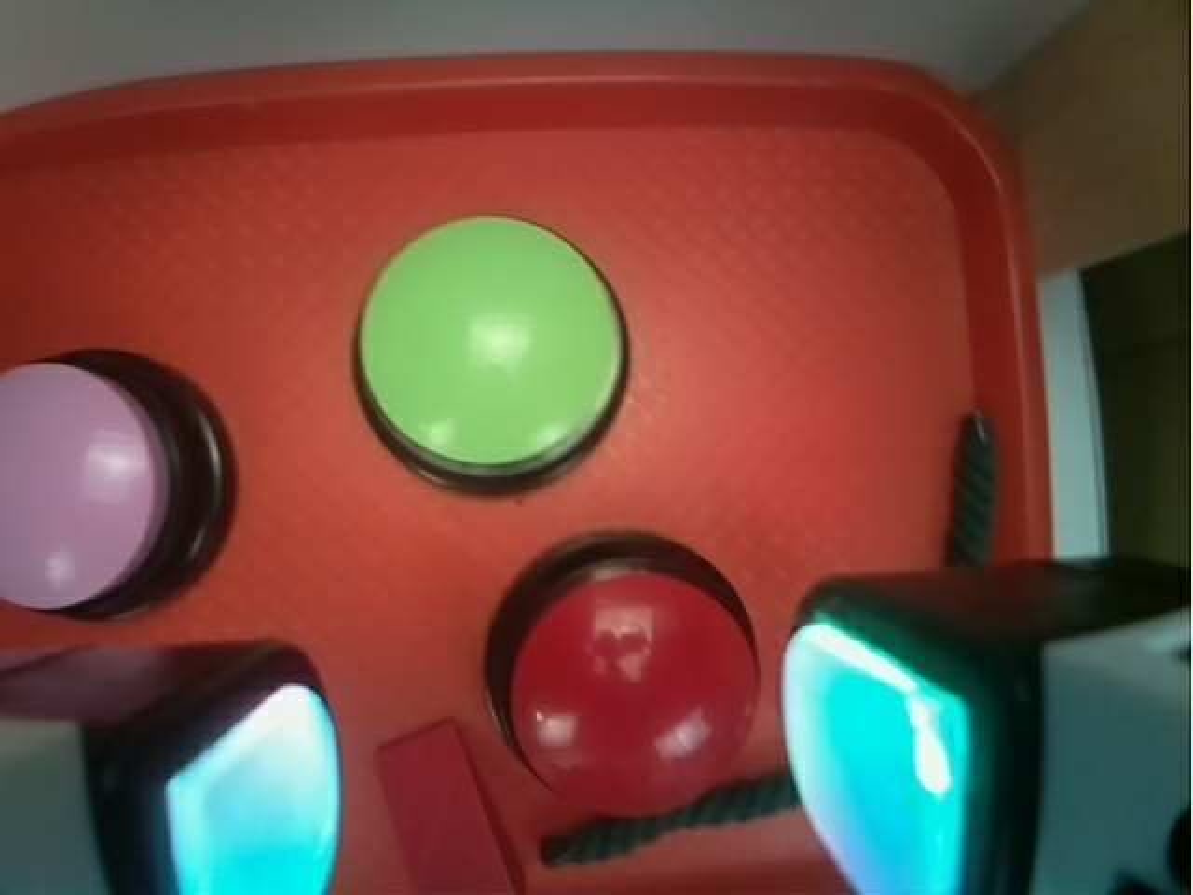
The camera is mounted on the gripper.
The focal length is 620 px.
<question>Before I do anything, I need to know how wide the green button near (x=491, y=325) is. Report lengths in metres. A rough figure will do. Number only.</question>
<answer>0.07</answer>
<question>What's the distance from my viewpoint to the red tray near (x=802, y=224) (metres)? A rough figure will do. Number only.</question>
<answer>0.21</answer>
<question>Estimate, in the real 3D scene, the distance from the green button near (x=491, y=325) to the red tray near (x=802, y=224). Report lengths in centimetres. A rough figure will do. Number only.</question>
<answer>12</answer>
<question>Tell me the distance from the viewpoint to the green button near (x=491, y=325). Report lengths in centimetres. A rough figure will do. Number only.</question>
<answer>17</answer>
